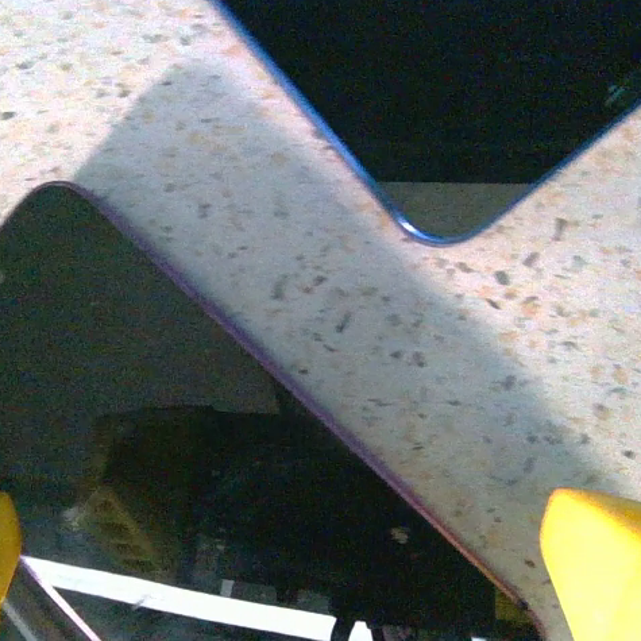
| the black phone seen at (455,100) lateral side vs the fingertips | Right |
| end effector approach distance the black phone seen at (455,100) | 5 cm |
